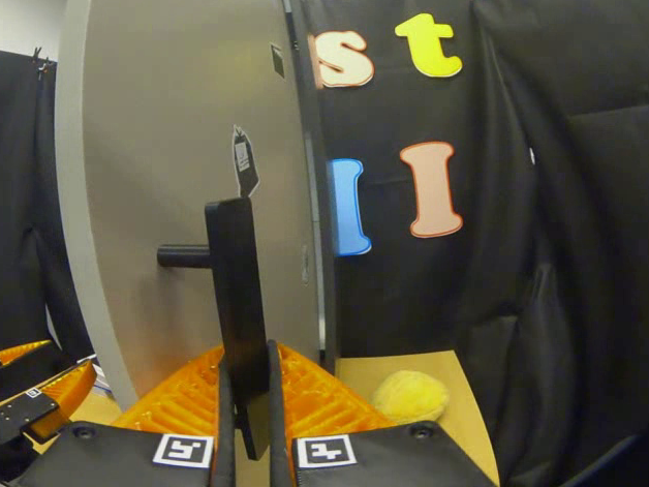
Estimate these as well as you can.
Prompt: If I'm looking through this camera, how far away is the spot at pixel (356,360) in cm? Digits only.
Response: 93

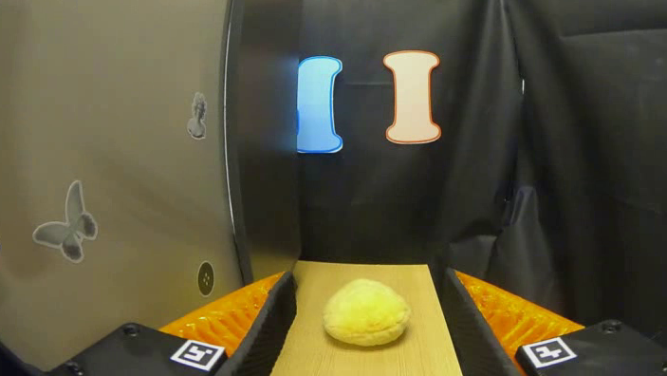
Prompt: If I'm looking through this camera, how far away is the sponge at pixel (366,313) in cm? Digits only.
Response: 49

